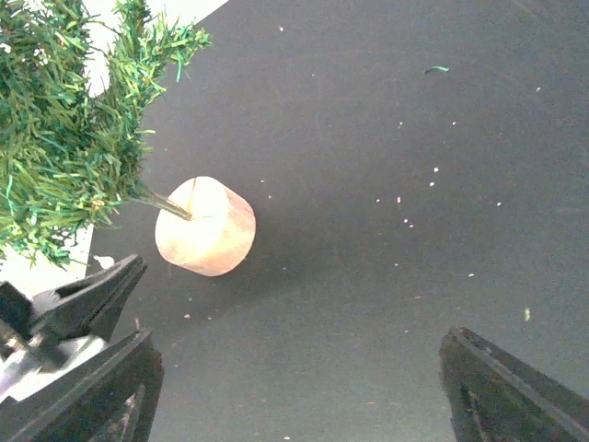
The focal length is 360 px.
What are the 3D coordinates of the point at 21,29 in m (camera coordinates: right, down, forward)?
(-0.149, -0.107, 0.197)

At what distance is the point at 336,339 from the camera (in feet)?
0.982

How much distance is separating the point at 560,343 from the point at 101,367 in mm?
270

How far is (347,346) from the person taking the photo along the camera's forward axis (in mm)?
293

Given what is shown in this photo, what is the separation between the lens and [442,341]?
262 millimetres

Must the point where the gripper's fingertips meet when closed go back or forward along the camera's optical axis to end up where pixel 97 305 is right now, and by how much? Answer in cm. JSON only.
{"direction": "forward", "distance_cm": 15.2}

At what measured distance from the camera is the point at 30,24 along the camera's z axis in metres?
0.197

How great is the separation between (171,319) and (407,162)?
29.1 centimetres

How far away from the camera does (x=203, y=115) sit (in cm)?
49.1

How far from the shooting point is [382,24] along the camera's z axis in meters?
0.400

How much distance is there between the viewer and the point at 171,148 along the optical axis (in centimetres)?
49.8

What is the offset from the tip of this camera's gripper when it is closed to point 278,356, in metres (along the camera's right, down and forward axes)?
(-0.014, 0.085, 0.222)

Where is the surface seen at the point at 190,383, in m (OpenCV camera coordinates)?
(-0.099, 0.158, 0.350)

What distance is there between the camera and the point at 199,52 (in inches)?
21.82

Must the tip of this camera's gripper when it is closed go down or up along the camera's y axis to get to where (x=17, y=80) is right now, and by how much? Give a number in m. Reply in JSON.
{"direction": "up", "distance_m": 0.111}

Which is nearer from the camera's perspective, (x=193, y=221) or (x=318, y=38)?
(x=193, y=221)

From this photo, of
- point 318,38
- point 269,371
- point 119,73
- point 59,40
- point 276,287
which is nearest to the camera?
point 59,40

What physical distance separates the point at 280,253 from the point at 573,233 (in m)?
0.234

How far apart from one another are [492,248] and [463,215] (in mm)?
33

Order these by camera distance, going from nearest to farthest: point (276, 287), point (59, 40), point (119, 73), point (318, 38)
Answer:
point (59, 40) < point (119, 73) < point (276, 287) < point (318, 38)

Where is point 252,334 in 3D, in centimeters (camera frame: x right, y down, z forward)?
(-3.6, 10.5, 33.7)

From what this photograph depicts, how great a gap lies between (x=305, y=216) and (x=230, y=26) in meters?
0.360

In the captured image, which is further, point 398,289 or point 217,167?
point 217,167

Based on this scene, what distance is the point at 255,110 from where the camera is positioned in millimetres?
447

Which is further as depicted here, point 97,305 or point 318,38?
point 318,38

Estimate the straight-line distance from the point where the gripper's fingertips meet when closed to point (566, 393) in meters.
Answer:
0.056

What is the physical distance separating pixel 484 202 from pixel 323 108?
19.6cm
